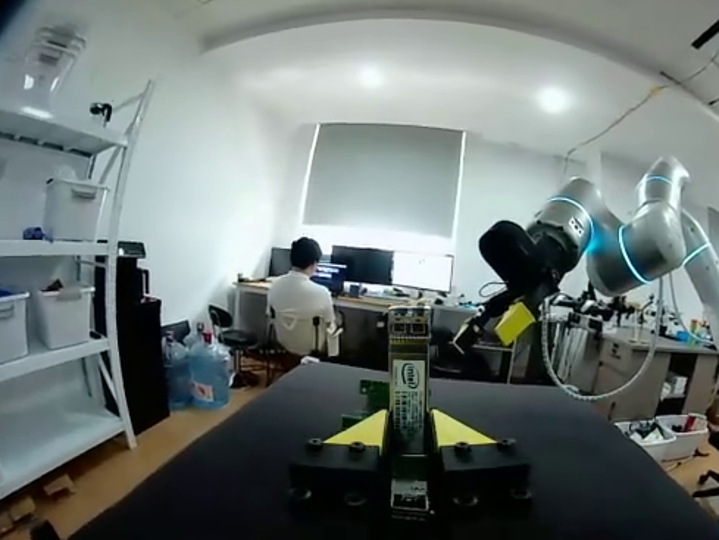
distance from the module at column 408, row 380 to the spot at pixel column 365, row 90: 300 centimeters
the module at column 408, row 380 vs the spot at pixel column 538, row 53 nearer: the module at column 408, row 380
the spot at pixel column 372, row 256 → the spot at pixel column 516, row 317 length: 259 centimeters
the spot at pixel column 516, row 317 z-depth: 28 centimeters
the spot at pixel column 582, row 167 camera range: 262 centimeters
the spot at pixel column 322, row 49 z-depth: 199 centimeters
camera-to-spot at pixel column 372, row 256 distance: 286 centimeters
